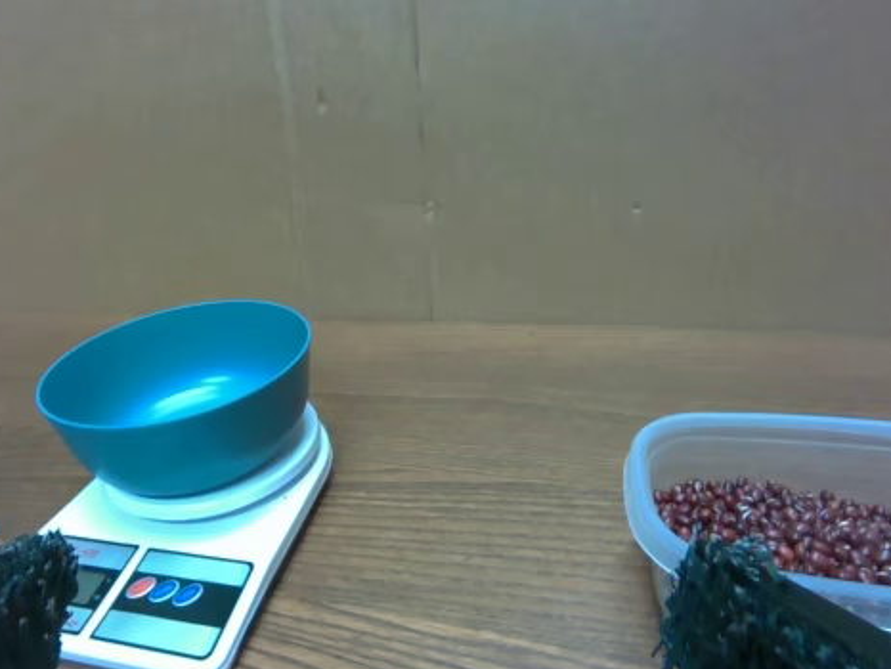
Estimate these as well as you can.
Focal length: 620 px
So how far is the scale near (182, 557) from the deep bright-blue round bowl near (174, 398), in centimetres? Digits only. 14.4
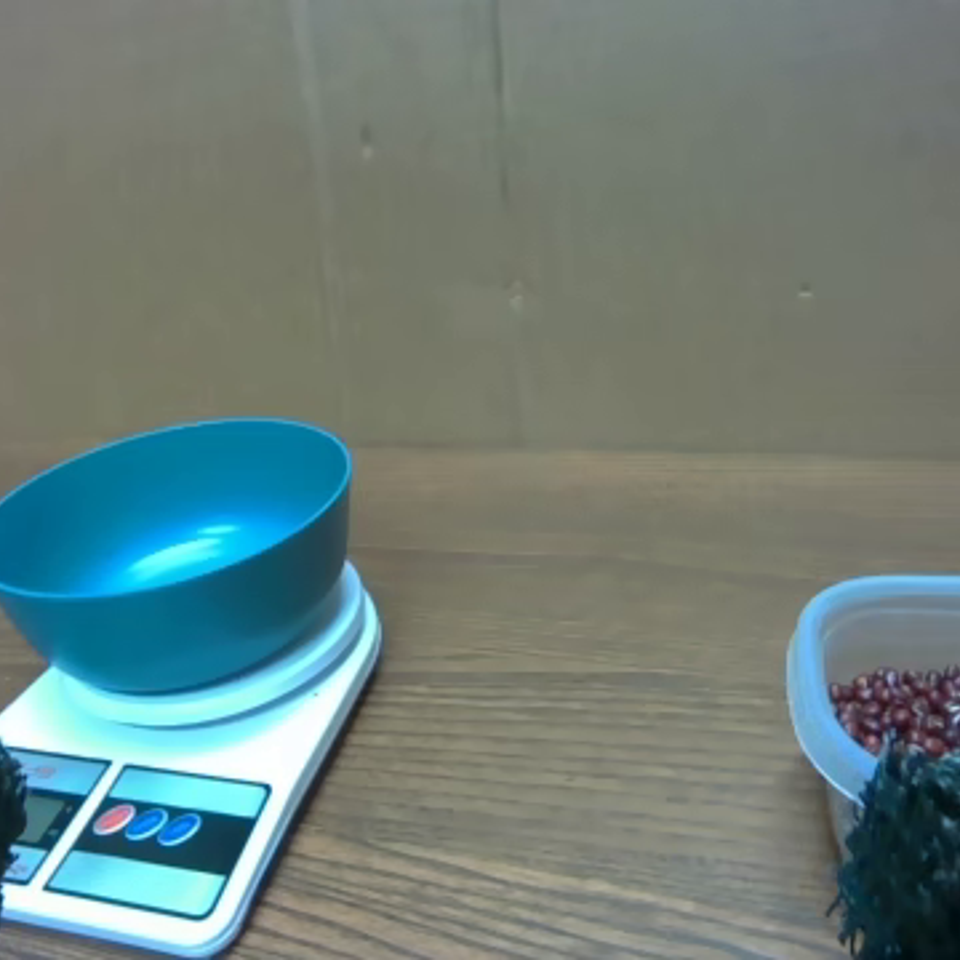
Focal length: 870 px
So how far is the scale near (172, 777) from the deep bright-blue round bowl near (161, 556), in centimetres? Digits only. 14.4
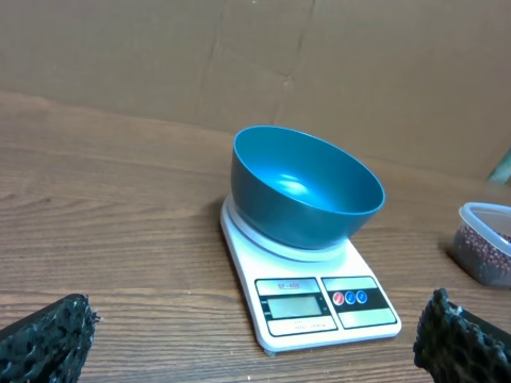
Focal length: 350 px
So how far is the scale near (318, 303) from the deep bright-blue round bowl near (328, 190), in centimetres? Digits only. 16.0
